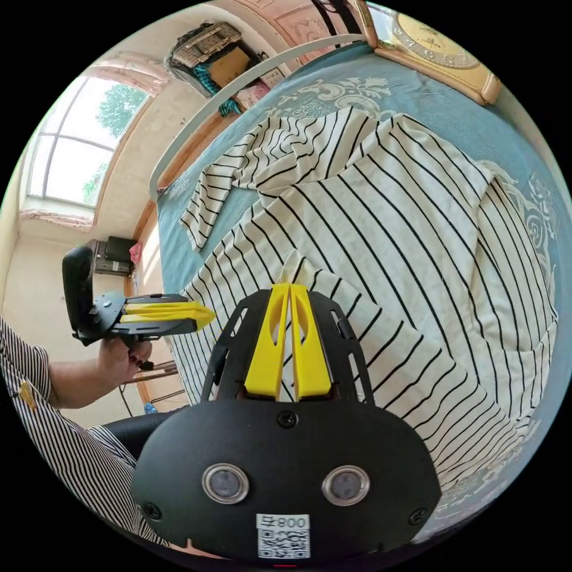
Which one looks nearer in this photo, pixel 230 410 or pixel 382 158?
pixel 230 410

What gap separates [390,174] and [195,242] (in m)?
0.315

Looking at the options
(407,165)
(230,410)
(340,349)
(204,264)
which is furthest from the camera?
(204,264)

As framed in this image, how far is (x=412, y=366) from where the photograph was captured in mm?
122

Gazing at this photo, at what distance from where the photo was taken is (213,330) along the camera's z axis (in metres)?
0.246

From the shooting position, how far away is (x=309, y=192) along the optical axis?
0.566 feet

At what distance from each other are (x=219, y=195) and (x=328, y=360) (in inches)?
12.10

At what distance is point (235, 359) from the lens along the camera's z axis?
68 millimetres

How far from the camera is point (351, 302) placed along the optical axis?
0.151 metres

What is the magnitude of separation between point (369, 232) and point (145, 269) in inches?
100.64

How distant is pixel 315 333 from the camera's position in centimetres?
8.1

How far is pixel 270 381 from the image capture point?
6.1cm

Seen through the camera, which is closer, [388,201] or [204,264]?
[388,201]

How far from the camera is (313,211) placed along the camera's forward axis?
172mm

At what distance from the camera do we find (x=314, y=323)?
0.283 ft

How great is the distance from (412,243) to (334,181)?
0.107m

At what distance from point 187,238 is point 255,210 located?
0.181m

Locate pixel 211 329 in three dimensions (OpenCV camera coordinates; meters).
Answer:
(-0.124, 0.060, 0.247)

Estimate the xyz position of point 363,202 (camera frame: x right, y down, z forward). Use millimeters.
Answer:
(76, -91, 148)

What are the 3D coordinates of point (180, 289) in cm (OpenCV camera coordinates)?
(-22.0, -0.5, 29.5)

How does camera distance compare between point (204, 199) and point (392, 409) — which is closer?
point (392, 409)

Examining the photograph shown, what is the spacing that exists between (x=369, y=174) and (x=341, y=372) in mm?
190

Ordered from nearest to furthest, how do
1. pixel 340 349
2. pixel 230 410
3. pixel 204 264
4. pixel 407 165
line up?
pixel 230 410 → pixel 340 349 → pixel 407 165 → pixel 204 264
